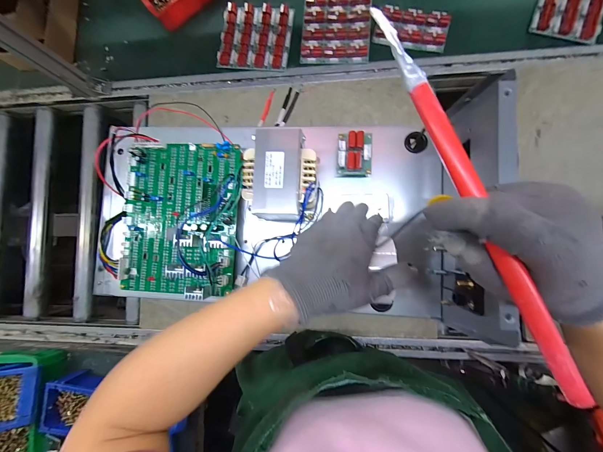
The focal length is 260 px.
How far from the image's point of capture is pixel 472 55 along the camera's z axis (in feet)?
1.965

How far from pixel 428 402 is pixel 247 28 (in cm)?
82.5

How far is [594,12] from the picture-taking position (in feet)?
1.836

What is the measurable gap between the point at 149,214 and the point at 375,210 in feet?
1.055

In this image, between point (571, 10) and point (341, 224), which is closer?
point (341, 224)

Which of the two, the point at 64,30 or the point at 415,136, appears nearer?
the point at 415,136

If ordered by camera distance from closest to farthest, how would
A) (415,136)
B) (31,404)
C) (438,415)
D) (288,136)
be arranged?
(438,415) → (288,136) → (415,136) → (31,404)

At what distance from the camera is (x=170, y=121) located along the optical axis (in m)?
0.677

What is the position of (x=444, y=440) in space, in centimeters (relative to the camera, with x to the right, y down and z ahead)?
(10.3, 15.6, 18.8)

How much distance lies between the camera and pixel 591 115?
0.558 m

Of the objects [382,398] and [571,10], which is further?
[571,10]

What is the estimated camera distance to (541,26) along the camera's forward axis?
570 millimetres

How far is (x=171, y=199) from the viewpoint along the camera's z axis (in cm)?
36.8

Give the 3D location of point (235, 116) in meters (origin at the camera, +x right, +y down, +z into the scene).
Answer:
(-0.169, -0.283, 0.667)

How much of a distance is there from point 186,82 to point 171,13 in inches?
6.52

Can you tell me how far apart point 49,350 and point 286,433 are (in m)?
0.726

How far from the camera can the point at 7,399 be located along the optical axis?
1.809ft

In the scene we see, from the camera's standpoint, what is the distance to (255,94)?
65.9 centimetres

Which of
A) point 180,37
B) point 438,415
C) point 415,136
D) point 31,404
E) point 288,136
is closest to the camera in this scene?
point 438,415

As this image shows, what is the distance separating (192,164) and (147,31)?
2.111 ft

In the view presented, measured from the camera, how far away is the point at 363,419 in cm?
20.3

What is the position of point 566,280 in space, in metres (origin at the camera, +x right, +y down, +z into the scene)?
(0.154, 0.032, 0.151)

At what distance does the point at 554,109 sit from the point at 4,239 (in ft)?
4.897
